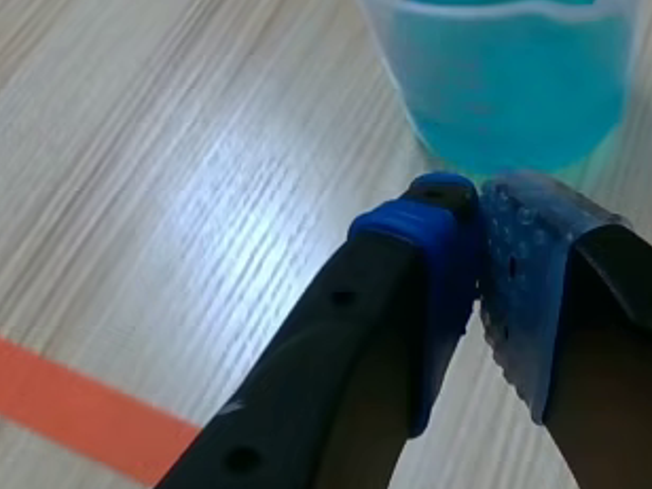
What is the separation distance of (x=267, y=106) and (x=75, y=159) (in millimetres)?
70

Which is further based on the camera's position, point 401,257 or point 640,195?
point 640,195

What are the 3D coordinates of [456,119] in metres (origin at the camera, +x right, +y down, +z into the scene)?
(0.039, -0.037, 0.242)

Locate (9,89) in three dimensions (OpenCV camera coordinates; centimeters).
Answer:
(-11.9, -5.9, 32.5)

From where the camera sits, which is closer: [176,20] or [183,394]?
[183,394]

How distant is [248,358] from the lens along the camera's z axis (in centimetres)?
25.5

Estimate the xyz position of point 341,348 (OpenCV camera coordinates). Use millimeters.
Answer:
(2, 10, 82)

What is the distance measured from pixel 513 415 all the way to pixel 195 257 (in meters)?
0.11

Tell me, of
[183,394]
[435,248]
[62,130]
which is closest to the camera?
[435,248]

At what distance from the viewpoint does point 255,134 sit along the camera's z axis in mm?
295

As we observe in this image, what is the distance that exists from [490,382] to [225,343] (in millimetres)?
80

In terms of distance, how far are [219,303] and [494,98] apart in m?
0.11

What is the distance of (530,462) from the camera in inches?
8.88

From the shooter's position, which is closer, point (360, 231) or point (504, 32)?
point (360, 231)

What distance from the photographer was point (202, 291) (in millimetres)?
269

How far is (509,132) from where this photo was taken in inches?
9.48

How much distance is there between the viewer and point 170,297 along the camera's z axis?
0.27 meters

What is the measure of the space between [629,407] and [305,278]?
0.18m

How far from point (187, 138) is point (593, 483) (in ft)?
0.75

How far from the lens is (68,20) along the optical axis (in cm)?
33.9

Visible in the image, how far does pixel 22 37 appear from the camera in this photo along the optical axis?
0.34 meters

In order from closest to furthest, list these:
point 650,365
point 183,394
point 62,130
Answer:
point 650,365 < point 183,394 < point 62,130

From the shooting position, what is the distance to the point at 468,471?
0.23 m
